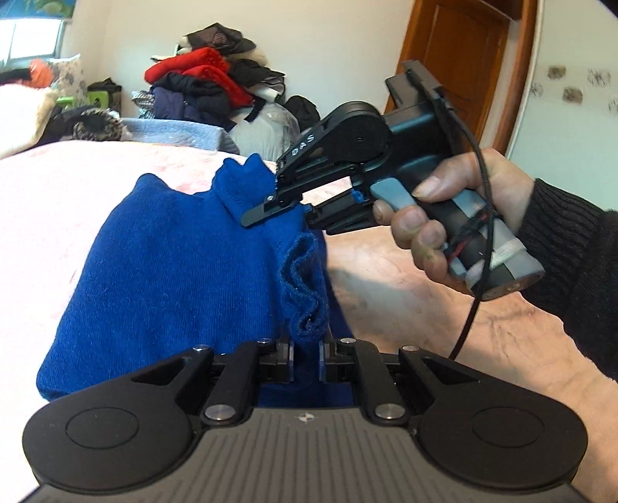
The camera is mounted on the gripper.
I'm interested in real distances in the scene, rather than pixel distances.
Give an estimate of the distance between the spot at (285, 14) and the spot at (384, 14). No need to be exact. Reply in plain English.
It comes to 0.7 m.
Which is farther out, the spot at (218, 33) or the spot at (384, 14)? Reply in plain English.
Probably the spot at (384, 14).
What's the z-distance of the spot at (285, 14) from the camera? No need to be exact. Reply in plain English.
1.6 m or so.
For this image, determine the depth of the spot at (538, 167). No need to be exact. Reply in plain English.
It's roughly 0.9 m from the lens.
What's the depth to the spot at (514, 153)? No need to be exact. Reply in plain English.
About 1.0 m.
Is the spot at (199, 41) further away from the camera than the spot at (480, 325)? True or false?
True.
